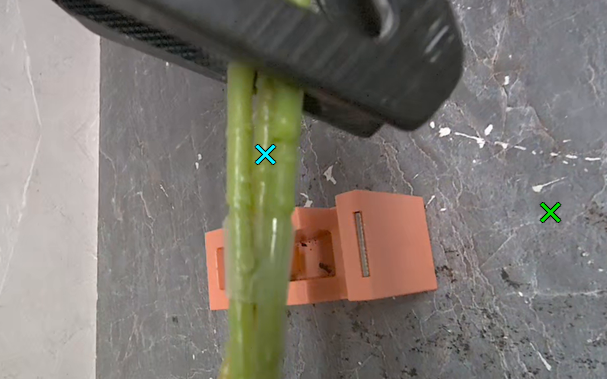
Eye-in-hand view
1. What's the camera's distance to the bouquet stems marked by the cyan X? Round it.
0.08m
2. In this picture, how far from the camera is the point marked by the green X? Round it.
0.20m
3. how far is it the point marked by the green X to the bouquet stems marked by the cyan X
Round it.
0.16m
